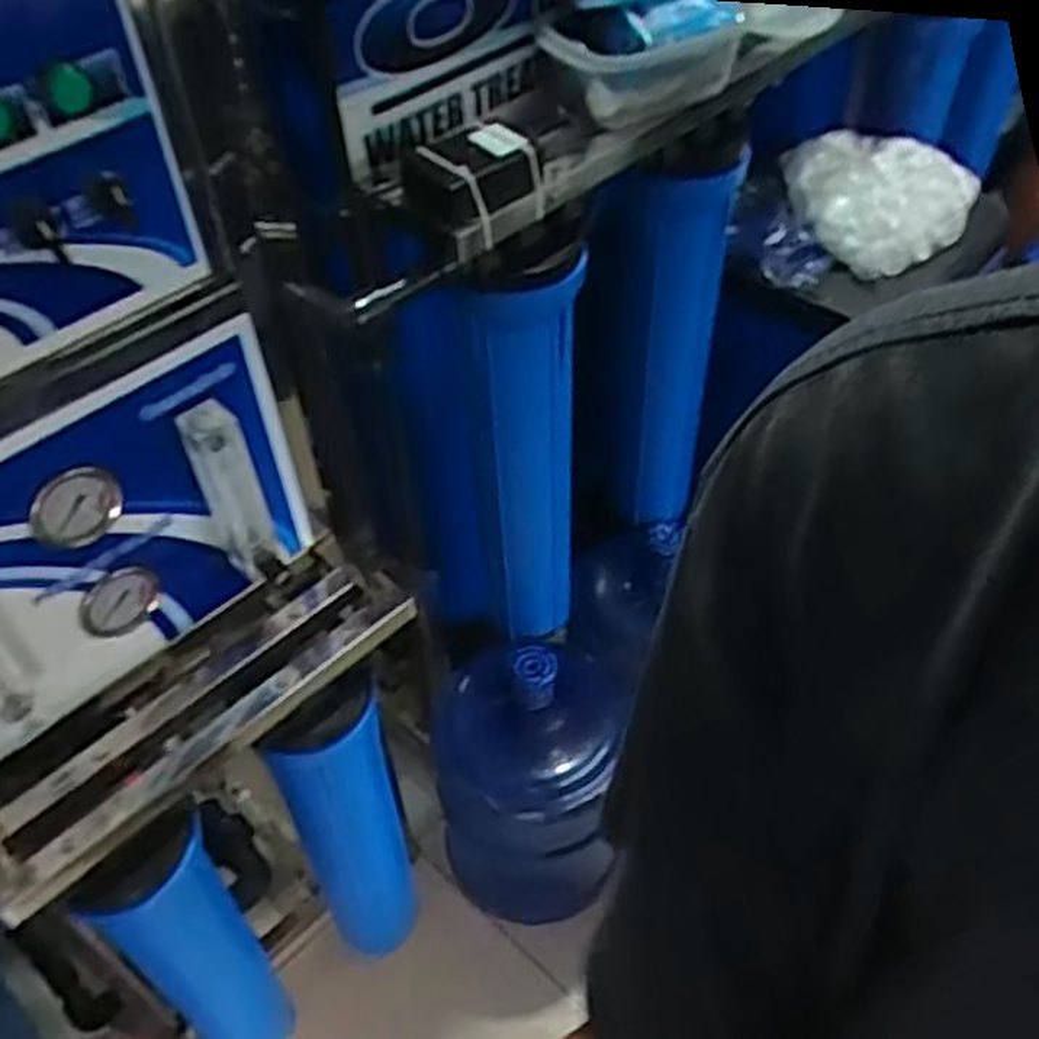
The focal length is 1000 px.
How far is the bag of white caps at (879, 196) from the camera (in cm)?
111.2
